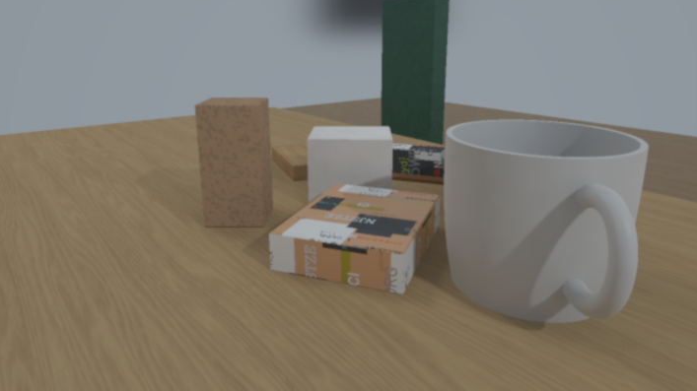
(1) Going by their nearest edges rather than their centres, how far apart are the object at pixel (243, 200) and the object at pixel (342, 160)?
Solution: approx. 28 millimeters
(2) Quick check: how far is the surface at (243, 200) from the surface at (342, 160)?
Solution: approx. 81 millimeters
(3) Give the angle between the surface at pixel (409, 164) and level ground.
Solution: approx. 90 degrees
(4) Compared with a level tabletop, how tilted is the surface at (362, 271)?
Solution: approx. 90 degrees
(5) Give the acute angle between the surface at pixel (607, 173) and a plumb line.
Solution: approx. 0 degrees
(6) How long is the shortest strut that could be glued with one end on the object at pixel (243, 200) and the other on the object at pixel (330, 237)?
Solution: approx. 36 millimeters
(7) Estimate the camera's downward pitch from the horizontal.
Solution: approx. 19 degrees
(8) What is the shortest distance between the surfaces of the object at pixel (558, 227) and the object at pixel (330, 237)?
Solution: approx. 15 millimeters
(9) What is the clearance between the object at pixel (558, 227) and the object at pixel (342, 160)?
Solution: approx. 87 millimeters
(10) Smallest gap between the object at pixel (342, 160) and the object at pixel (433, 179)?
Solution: approx. 20 millimeters
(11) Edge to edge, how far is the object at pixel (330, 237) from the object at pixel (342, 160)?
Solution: approx. 15 millimeters
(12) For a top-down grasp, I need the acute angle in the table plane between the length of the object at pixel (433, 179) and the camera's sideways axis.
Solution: approx. 20 degrees
